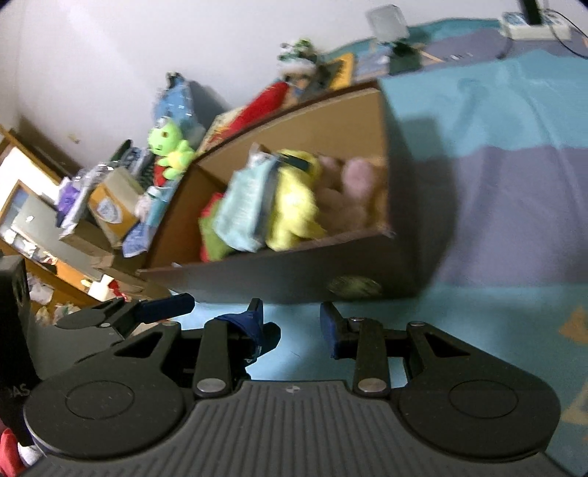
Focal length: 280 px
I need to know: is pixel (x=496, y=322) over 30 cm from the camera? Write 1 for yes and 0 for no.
0
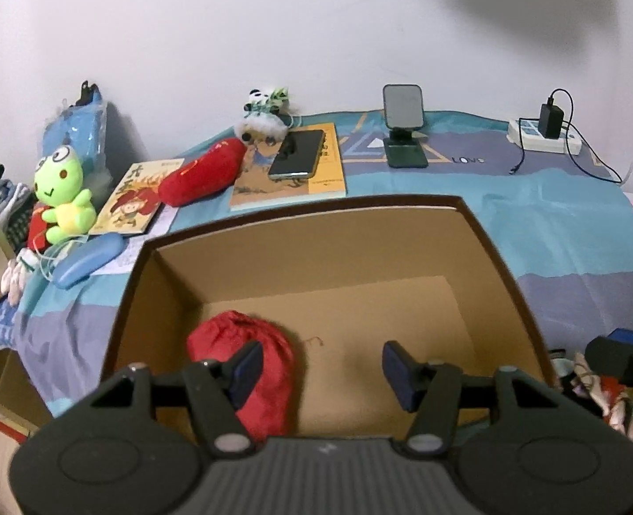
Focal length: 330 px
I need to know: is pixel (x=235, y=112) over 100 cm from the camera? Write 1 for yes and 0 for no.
0
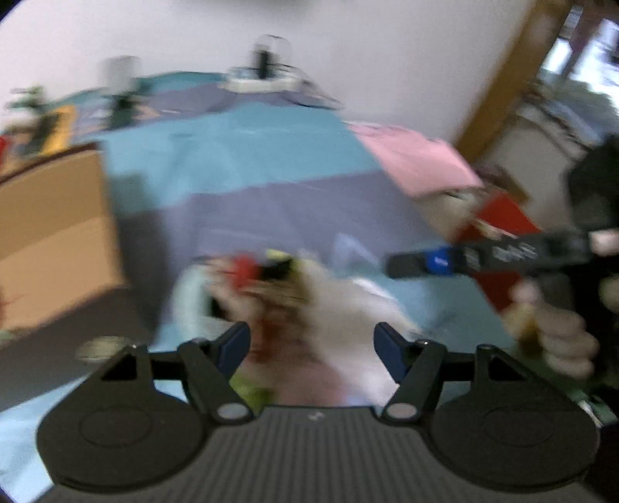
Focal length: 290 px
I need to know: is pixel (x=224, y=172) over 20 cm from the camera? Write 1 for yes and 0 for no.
1
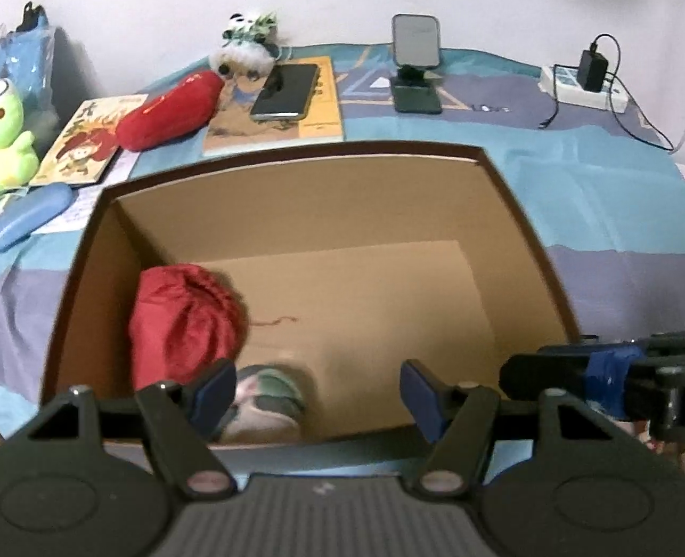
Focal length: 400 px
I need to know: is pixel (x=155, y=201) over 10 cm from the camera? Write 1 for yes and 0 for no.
1
